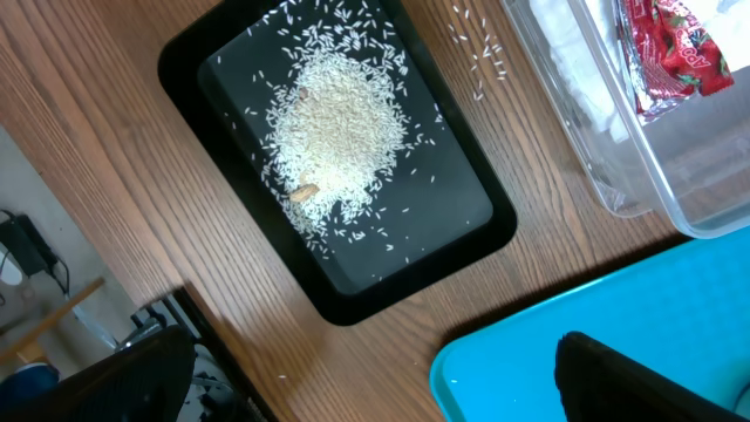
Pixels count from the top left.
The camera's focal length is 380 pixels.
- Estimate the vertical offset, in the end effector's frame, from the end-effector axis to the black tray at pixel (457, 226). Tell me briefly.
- Go 9.2 centimetres down.
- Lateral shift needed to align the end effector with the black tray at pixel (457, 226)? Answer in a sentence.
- Measured sideways from the fingers, the position of the black tray at pixel (457, 226) is 7.3 centimetres to the right.
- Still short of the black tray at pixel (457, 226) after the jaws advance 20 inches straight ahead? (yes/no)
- no
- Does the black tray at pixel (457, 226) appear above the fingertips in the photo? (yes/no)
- Yes.
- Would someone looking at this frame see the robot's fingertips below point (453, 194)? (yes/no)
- Yes.
